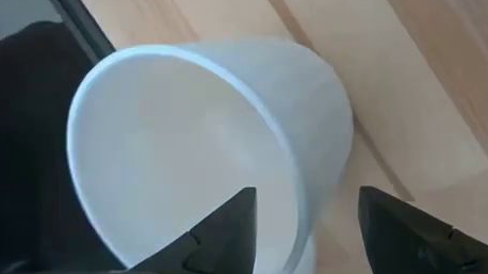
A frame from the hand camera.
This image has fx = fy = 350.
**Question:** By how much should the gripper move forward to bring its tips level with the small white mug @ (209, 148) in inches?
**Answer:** 2.0 inches

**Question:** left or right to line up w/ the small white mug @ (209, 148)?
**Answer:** left

